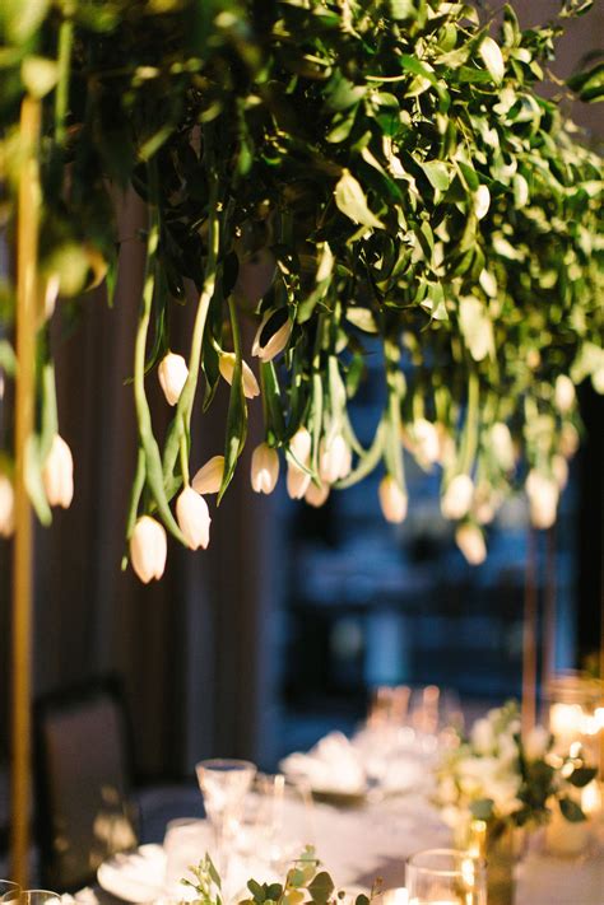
Tell me if the folded white napkin at pixel (329, 766) is nearer to the camera than 6 m. Write 1 for yes and 0 for no.
1
delta depth the wine glass at pixel (224, 798) vs the gold rod at pixel (23, 498)? (in m)
Close to 1.01 m.
For my depth test, please say which of the chair and the spot at (300, 157) is the farther object.
The chair lies farther out.
